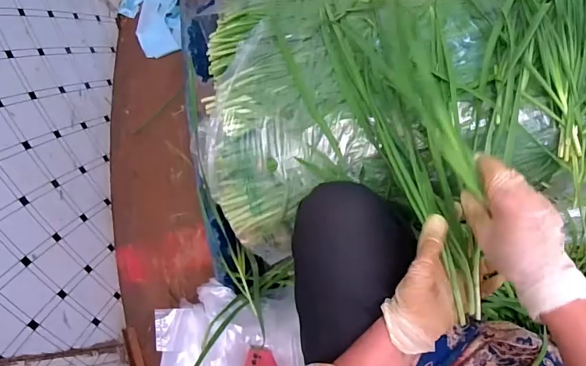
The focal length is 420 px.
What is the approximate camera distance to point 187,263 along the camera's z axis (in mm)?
940

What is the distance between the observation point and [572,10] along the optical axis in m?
0.438

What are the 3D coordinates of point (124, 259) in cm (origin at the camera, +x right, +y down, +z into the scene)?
(-41.9, 16.5, 95.5)

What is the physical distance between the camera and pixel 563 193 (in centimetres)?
48.5

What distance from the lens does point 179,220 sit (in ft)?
3.243

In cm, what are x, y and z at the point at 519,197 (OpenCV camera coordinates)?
(18.3, 1.0, 30.8)

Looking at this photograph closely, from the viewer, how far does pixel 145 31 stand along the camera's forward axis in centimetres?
110.2

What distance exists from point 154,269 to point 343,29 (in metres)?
0.686

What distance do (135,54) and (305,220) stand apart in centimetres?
92.2

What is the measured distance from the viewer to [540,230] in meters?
0.296

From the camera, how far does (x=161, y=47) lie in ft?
3.534

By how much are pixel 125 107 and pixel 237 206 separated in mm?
727

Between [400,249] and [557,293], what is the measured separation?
0.644 ft

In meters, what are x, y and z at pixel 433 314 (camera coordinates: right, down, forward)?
(0.133, 0.128, 0.378)

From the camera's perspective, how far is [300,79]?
53.5 cm

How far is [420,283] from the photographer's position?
376 millimetres
